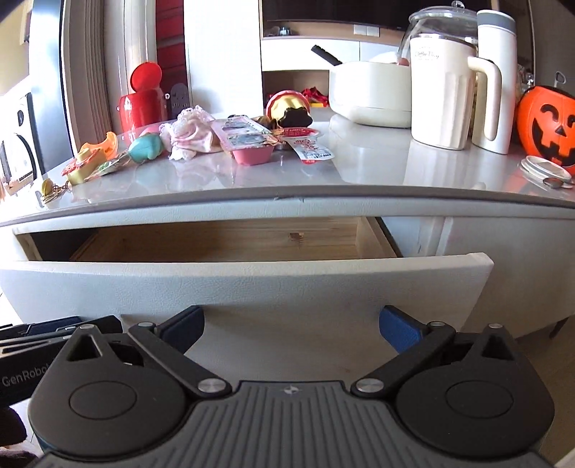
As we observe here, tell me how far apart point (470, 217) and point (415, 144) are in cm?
13.3

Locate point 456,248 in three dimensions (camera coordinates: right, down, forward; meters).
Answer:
(0.139, 0.003, 0.195)

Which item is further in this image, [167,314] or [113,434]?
[167,314]

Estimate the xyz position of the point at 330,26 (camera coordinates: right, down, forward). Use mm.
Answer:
(242, -1353, 1253)

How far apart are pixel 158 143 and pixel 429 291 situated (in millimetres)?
269

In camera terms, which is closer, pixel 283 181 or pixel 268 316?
pixel 268 316

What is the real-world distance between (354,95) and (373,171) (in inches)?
9.25

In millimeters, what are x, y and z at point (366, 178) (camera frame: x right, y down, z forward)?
(51, -45, 174)

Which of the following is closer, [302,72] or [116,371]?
[116,371]

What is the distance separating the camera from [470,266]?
117 mm

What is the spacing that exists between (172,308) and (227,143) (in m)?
0.13

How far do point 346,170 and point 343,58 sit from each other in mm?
1471

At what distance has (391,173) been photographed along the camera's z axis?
0.18 m

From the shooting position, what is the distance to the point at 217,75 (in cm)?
127.7

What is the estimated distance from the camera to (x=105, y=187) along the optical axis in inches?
7.66

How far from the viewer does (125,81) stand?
1.10 metres

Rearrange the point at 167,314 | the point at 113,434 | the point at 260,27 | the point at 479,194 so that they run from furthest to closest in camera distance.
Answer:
1. the point at 260,27
2. the point at 479,194
3. the point at 167,314
4. the point at 113,434

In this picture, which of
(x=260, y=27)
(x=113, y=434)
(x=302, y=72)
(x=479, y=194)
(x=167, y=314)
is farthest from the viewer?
(x=302, y=72)

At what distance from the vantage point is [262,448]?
0.04 metres

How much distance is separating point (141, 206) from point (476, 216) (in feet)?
0.83

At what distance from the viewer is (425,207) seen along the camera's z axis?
0.17m

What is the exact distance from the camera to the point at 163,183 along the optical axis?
0.605 feet

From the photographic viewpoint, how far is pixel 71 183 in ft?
0.70
